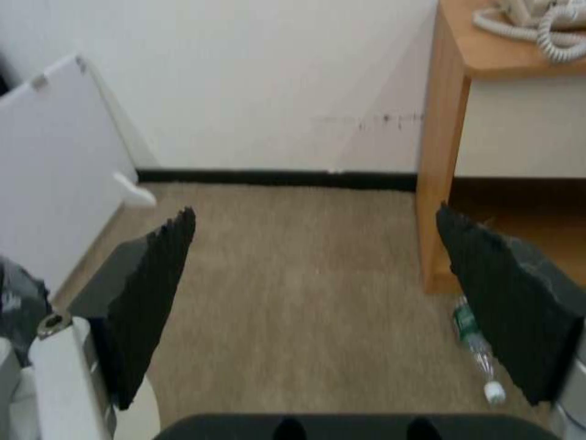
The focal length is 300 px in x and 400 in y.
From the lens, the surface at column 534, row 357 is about 7.8 centimeters away.
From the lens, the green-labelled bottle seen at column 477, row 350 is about 63.4 centimeters away.
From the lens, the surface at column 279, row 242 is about 95.9 centimeters away.
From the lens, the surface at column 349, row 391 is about 65.7 centimeters away.
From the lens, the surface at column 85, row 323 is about 7.0 centimeters away.
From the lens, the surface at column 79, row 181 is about 98.8 centimeters away.
